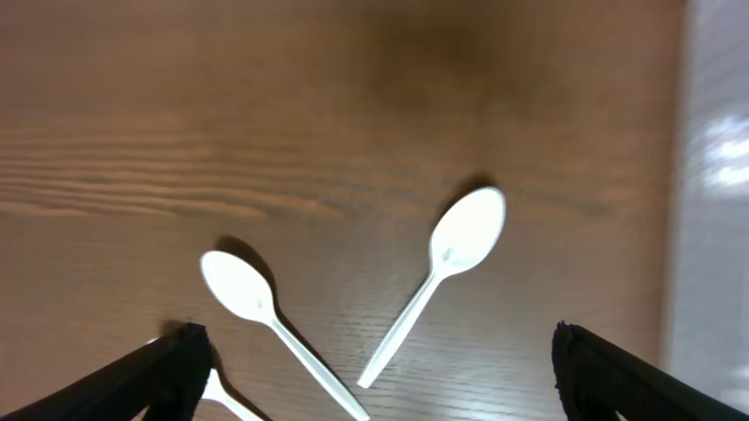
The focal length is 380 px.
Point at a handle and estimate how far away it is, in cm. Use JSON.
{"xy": [396, 335], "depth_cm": 27.1}
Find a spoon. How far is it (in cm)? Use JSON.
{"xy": [466, 232], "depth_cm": 25.0}
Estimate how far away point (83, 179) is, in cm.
30.6
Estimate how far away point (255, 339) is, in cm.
28.9
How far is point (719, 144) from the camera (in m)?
0.235
